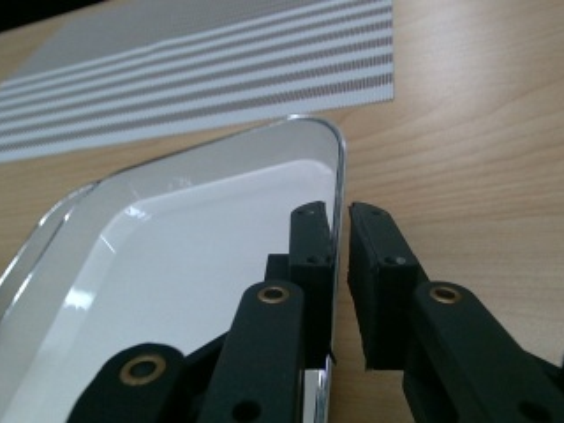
How far from the camera would you say the spot at (459, 48) is? Tell me briefly.
Roughly 22.2 cm.
How far into the scene is the spot at (207, 355), counting from the camera? Answer in a sentence.
Its depth is about 6.3 cm.
Find the depth of the spot at (441, 237). Tell me briefly.
Roughly 15.1 cm from the viewpoint.
Estimate the distance between the camera and the spot at (74, 295). Tell me briefly.
18.7 cm from the camera.
Looking at this photo, would you say the spot at (344, 67) is nearer to the camera than the spot at (452, 85)?
Nope.
